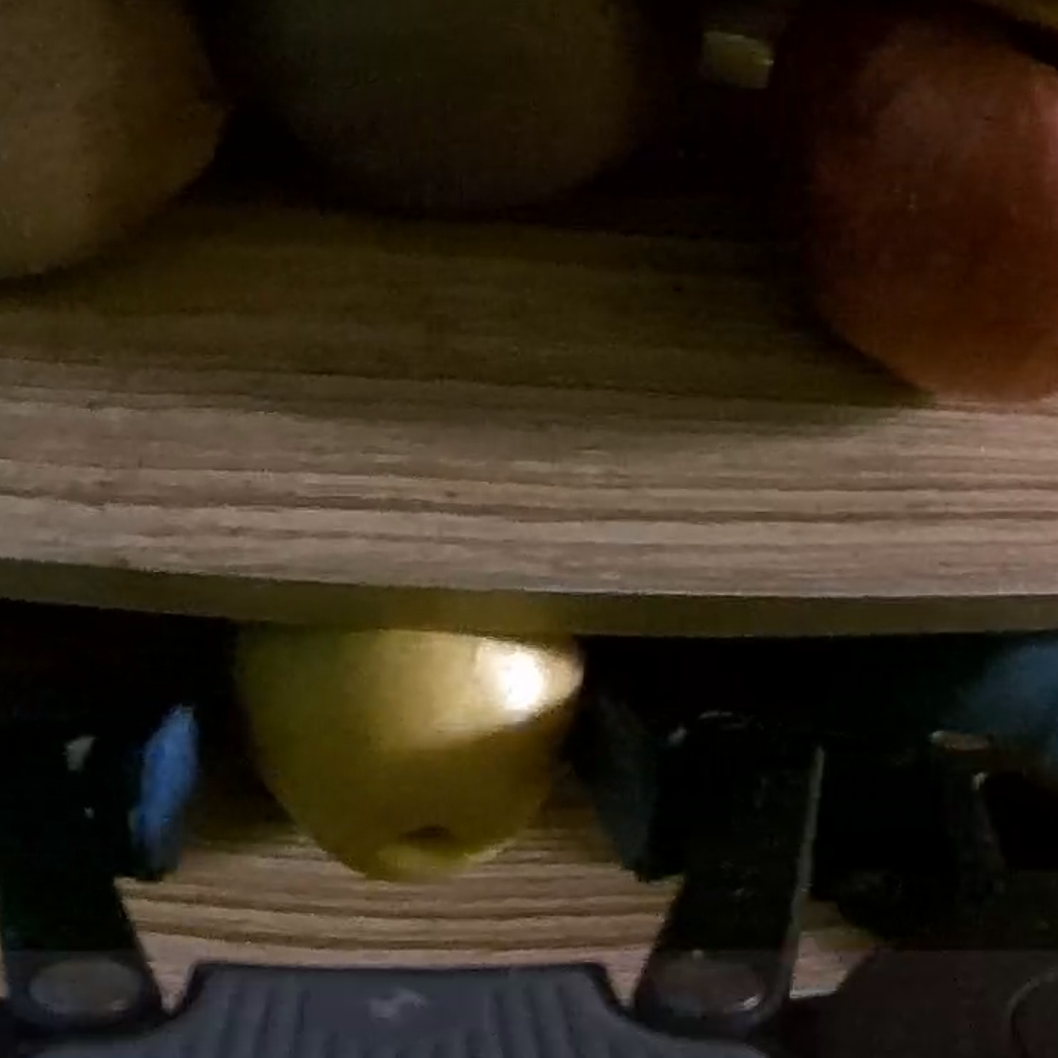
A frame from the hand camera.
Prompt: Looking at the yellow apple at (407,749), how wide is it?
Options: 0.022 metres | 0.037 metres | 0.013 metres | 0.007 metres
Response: 0.037 metres

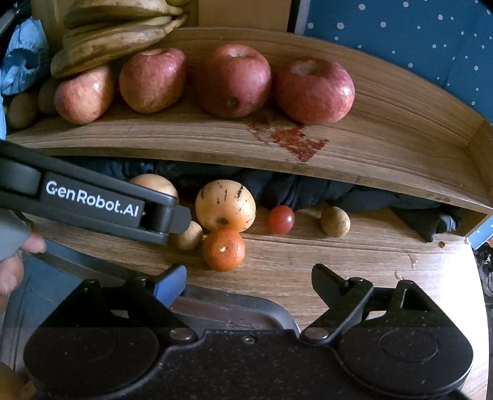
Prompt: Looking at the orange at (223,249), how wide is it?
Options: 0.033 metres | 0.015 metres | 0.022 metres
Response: 0.033 metres

